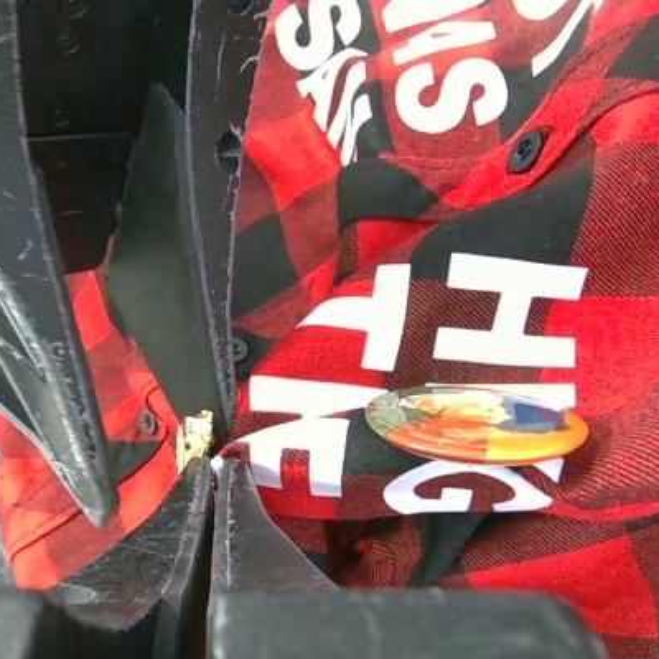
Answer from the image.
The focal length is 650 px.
tool tip to the round portrait badge, distance please
Answer in centimeters. -> 5.3
How far should you strafe to line up with the plaid shirt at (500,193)? Answer in centimeters. Positive means left. -> -7.6
By how much should the gripper move forward to bring its tips level with the plaid shirt? Answer in centimeters. -> 7.6
